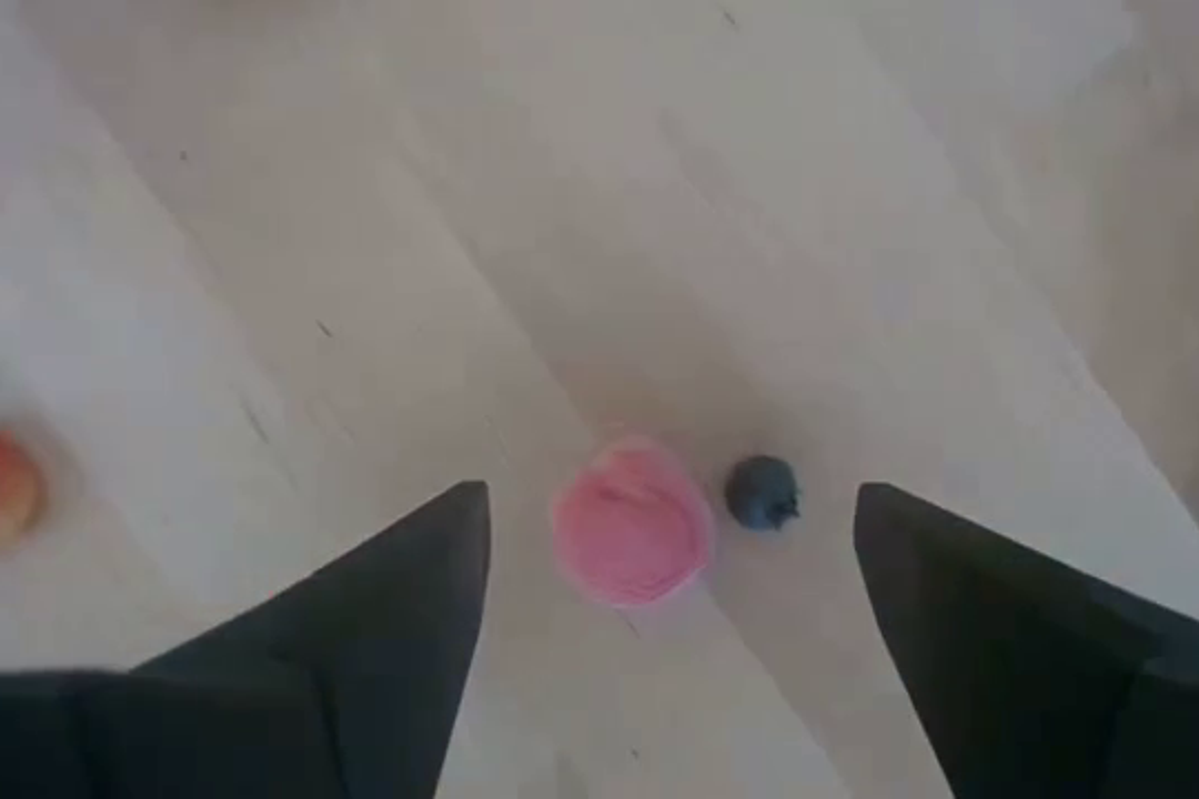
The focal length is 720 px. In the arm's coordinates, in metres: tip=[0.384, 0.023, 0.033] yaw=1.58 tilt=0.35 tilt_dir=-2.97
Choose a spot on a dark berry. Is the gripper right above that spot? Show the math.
Dark berry: at (760, 491)
Going straight down, the gripper lands at: (687, 502)
Offset right in the image ≈ 0.015 m
Offset up in the image ≈ -0.001 m
Image right, in the arm's axes = (cos(yaw), sin(yaw)) = (cos(1.58), sin(1.58)) = (-0.009, 1.000)
Image up, in the arm's axes = (-sin(yaw), cos(yaw)) = (-1.000, -0.009)
Move = offset right · image right + offset up · image up = 0.015 · (-0.009, 1.000) + (-0.001) · (-1.000, -0.009) = (0.001, 0.015) m
Goal = tip + move = (0.384, 0.023) + (0.001, 0.015) = (0.385, 0.038) m
Distance to move = √(0.001² + 0.015²) = 0.015 m
Lined up (within 0.02 m)? 0.015 < 0.02, so yes
